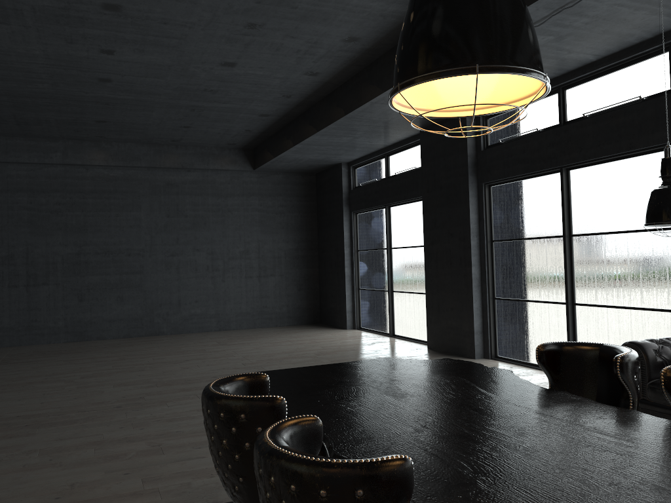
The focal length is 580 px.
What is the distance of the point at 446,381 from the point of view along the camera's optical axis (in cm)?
293

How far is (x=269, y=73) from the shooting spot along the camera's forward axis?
27.8 ft

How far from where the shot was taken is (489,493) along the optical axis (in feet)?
5.00

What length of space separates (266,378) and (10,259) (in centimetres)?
1164

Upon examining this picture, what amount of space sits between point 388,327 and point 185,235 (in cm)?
519

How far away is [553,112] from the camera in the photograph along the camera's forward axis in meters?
7.65

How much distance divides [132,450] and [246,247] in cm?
928

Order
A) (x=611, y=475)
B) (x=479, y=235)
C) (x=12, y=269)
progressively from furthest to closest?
1. (x=12, y=269)
2. (x=479, y=235)
3. (x=611, y=475)

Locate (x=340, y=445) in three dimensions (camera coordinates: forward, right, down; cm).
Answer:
(196, 2, 67)

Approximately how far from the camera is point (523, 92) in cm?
240

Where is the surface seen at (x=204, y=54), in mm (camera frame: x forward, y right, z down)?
(7647, -1720, -2523)

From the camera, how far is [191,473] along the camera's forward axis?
4323 mm

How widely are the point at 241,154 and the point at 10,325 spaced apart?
618 centimetres

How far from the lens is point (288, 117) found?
36.5 feet

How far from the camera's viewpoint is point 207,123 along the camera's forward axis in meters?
11.4

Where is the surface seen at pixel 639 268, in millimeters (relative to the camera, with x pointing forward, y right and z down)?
(6488, 3398, 252)

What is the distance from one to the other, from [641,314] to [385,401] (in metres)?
5.05

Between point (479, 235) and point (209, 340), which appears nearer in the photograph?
point (479, 235)

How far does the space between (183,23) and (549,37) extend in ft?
13.3

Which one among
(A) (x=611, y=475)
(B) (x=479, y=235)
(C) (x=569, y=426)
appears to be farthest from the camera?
(B) (x=479, y=235)

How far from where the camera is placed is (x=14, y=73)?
818 cm

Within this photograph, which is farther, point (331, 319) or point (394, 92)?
point (331, 319)

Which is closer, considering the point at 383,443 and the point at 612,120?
the point at 383,443
